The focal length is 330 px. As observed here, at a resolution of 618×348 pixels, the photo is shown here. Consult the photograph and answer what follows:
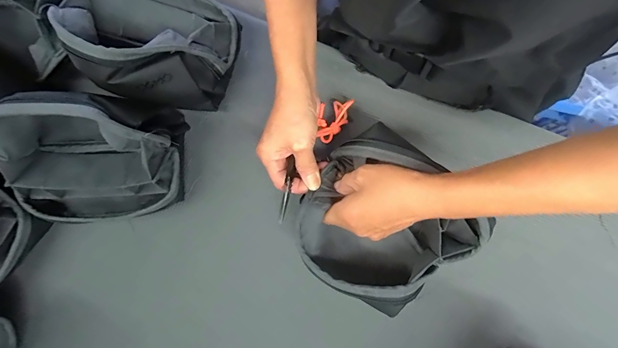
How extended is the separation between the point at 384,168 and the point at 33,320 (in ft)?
1.383

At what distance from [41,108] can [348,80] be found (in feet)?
1.039

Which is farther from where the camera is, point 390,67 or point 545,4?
point 390,67

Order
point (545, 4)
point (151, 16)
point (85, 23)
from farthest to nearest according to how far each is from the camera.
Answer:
point (151, 16) → point (85, 23) → point (545, 4)

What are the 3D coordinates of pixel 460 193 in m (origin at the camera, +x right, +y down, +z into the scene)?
(0.117, 0.015, 0.246)

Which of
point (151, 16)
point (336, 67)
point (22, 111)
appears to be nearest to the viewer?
point (22, 111)

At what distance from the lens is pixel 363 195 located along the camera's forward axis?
28.0cm

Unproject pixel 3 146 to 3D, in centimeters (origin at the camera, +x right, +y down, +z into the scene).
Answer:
(-26.7, -2.5, 29.9)

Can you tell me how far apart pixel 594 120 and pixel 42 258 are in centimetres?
100.4

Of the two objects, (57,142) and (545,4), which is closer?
(545,4)

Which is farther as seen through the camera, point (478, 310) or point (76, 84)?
point (76, 84)

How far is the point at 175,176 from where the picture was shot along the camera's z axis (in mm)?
358

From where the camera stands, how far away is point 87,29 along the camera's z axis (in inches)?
12.61

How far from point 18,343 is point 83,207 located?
16.3 cm

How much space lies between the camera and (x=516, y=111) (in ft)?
1.223

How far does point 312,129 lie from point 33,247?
1.143 feet

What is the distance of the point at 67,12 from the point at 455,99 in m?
0.413

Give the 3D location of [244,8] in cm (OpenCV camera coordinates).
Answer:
(-26.9, -70.0, 136.0)

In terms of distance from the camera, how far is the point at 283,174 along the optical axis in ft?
1.072

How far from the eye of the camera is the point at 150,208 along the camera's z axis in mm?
354

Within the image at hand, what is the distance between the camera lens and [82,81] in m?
0.437

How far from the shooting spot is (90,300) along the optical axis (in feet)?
1.295

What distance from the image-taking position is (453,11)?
0.206 meters
